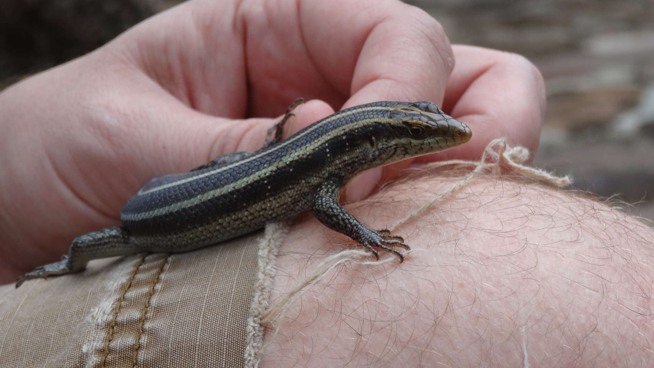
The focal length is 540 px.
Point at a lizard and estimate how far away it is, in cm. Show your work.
Pixel: (270, 184)
Endpoints: (16, 285), (464, 125)
Size in the image = √((464 - 16)² + (285 - 125)²) = 476 px
True size ≈ 8.3 cm
Depth = focal length × true size / size in the image = 540 × 8.3 / 476 = 9.4 cm
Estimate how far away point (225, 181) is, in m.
0.094
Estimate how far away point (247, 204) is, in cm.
9.3
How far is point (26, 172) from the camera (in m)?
0.121
